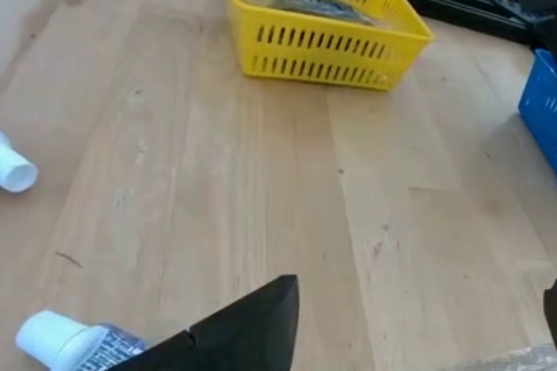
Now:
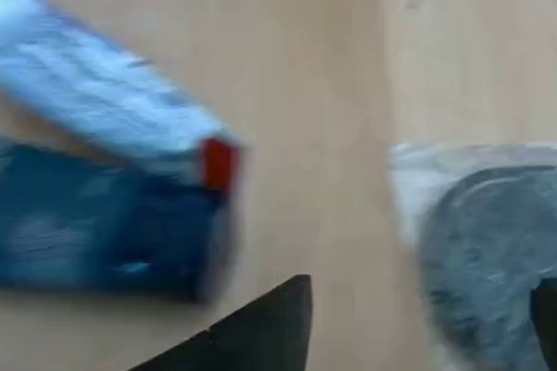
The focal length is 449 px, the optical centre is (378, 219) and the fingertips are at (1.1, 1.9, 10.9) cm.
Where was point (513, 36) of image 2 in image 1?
[457, 259]
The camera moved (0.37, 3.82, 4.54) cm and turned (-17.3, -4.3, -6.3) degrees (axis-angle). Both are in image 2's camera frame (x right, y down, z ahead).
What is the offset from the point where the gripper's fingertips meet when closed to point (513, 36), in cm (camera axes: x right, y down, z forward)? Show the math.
Same point in image 1: (457, 259)
Lens distortion: small
With the camera's turn undone = (457, 259) rotated by (17.3, 4.3, 6.3) degrees = (497, 132)
Shift in y = 132 - 36 = 96 px
Pixels from centre = 132 - 219 = -87 px
Depth = (focal length * move down - pixels from centre * move ahead) / shift = (449 * 3.82 - (-87) * 4.54) / 96 = (1715.18 - (-394.98)) / 96 = 2110.16 / 96 = 22.0 cm
Right of the camera = (x - centre x) * depth / focal length = (513 - 378) * 22.0 / 449 = 6.6 cm
Down from the camera = (y - centre y) * depth / focal length = (36 - 219) * 22.0 / 449 = -9.0 cm
From the fingertips = (right, down, depth) - fingertips = (6.6, -9.0, 22.0) - (1.1, 1.9, 10.9) = (5.5, -10.9, 11.1) cm
Between the fingers? no
